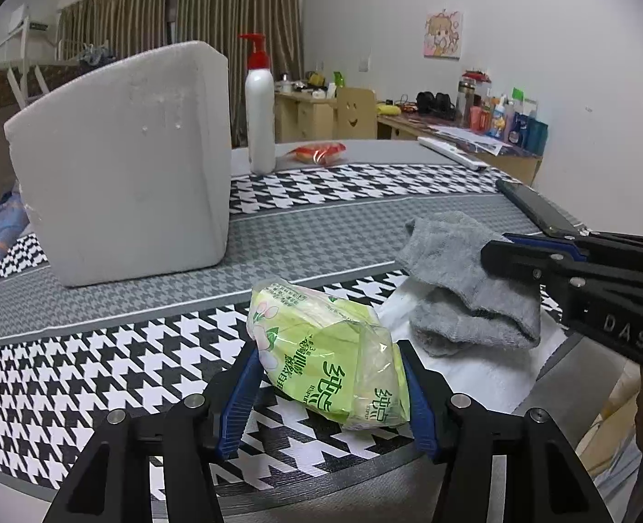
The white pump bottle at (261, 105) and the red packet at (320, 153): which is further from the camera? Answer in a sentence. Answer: The red packet is the more distant one.
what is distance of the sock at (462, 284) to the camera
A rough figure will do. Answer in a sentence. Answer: It's about 13 centimeters away.
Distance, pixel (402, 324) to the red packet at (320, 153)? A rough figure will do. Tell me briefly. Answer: About 31 centimeters, straight-line.
